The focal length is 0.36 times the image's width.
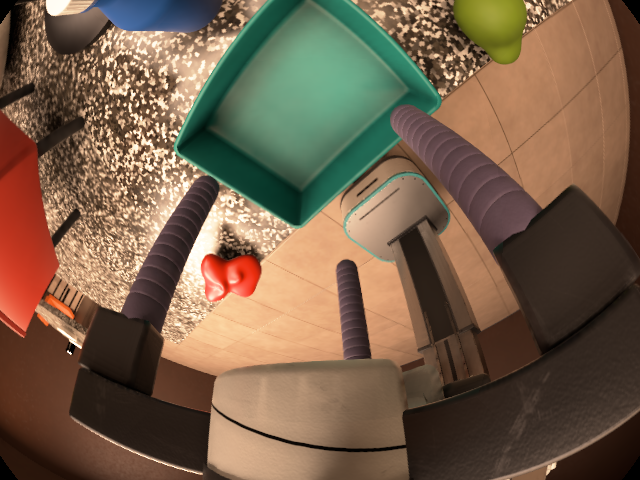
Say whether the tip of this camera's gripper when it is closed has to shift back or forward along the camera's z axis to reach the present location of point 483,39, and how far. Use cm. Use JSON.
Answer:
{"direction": "back", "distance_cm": 4.3}

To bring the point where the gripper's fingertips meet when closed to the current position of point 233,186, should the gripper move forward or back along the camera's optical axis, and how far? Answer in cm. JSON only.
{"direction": "forward", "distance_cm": 3.4}

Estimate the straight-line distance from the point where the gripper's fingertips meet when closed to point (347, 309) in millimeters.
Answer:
75

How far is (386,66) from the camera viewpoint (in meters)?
0.152

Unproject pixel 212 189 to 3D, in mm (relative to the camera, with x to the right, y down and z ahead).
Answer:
(-58, -27, 115)

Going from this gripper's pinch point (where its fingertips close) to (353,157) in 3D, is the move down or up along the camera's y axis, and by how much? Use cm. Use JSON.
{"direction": "up", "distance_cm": 4.2}

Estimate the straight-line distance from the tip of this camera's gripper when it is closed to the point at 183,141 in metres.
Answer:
0.118

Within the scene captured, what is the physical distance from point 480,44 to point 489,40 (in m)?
0.017

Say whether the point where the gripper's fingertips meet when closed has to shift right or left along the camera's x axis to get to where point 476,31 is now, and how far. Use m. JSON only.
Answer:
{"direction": "right", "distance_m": 0.114}

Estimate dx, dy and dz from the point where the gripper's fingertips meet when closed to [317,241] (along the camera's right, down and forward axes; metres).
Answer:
(-0.016, 0.038, 1.438)

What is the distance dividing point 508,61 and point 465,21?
5.9cm

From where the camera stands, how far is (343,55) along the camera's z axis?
0.486ft

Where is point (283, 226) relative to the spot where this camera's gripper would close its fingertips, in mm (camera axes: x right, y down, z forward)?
(-43, 11, 141)

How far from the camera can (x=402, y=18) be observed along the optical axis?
0.399 feet

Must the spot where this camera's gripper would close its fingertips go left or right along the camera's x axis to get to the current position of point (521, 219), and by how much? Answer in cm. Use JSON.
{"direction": "right", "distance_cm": 4.1}

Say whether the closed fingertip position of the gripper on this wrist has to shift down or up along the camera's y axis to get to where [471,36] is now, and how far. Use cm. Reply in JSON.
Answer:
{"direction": "up", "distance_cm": 12.8}

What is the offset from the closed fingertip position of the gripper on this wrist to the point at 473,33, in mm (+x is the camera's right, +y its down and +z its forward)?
(115, -125, -43)

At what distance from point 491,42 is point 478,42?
0.013 m

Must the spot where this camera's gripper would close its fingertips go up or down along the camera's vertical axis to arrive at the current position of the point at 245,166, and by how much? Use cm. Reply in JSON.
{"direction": "up", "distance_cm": 4.0}

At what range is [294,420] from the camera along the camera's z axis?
0.101 feet
